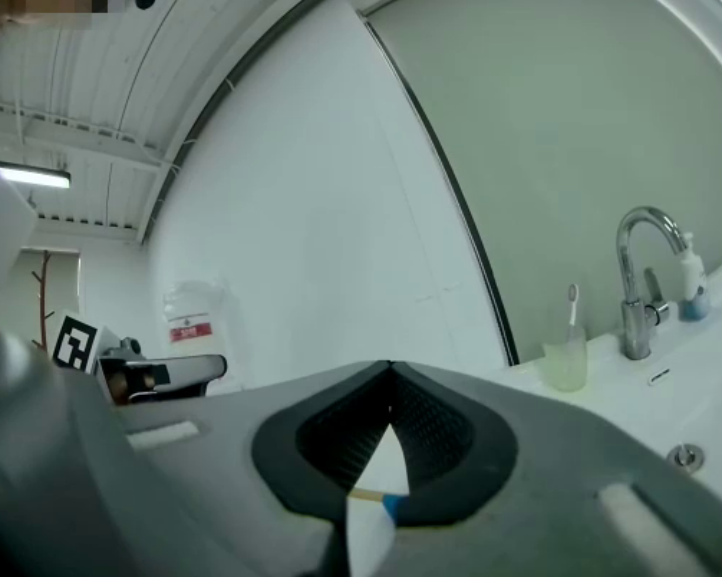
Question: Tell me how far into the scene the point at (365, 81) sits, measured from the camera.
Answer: roughly 49.5 centimeters

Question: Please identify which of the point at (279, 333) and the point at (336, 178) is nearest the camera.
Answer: the point at (336, 178)

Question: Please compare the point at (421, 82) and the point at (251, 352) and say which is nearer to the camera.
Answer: the point at (421, 82)

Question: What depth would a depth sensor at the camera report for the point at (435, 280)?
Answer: roughly 44.0 centimeters

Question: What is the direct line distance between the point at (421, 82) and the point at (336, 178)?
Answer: roughly 47.6 centimeters

